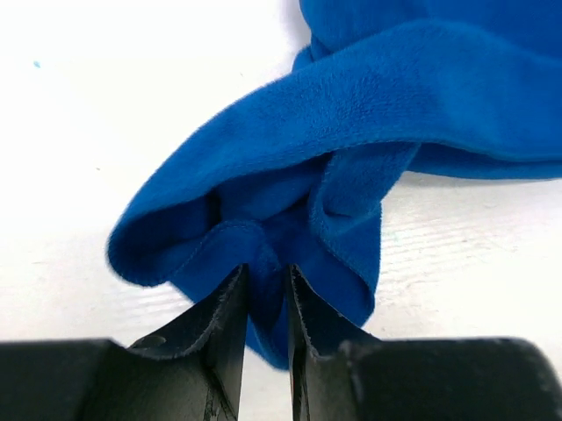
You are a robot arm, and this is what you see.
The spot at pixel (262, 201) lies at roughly 157 millimeters from the camera.
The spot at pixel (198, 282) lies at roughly 155 millimeters from the camera.
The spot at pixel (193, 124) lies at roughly 188 millimeters from the camera.
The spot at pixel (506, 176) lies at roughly 180 millimeters from the camera.
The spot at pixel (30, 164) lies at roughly 189 millimeters from the camera.
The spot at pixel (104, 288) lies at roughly 195 millimeters from the camera.
